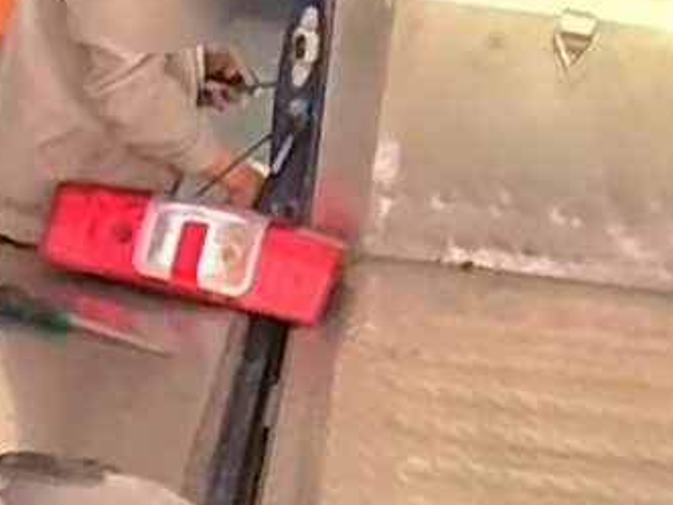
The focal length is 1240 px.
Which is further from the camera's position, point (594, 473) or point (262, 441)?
point (262, 441)

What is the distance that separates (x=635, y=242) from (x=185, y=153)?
666mm

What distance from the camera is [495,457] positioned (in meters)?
1.379

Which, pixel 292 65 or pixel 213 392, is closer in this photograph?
pixel 213 392

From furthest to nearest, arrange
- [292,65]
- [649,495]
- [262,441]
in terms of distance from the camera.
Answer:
[292,65], [262,441], [649,495]

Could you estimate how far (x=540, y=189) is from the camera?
5.968 ft

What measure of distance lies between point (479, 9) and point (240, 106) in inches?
16.19

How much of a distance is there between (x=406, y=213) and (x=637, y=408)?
1.618 ft

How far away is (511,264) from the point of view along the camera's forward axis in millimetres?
1854

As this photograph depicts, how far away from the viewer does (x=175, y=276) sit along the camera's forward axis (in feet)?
5.546

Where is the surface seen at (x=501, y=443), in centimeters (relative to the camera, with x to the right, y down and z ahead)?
(18.9, 21.8, 141.3)

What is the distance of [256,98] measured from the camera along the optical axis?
1906 millimetres

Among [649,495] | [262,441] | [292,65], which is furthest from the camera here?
[292,65]

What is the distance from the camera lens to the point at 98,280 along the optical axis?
1.658m

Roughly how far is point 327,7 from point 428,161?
0.907 ft

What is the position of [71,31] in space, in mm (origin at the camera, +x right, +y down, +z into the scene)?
(-346, -288, 1621)

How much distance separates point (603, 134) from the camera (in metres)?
1.773

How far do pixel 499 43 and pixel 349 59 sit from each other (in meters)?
0.208

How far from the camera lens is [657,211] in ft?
5.926

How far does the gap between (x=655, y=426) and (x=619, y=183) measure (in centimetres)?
44.8

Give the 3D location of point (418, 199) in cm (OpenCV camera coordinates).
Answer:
(12.1, -7.7, 184.0)

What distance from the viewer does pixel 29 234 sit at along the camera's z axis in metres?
1.807

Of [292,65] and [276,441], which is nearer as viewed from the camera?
[276,441]
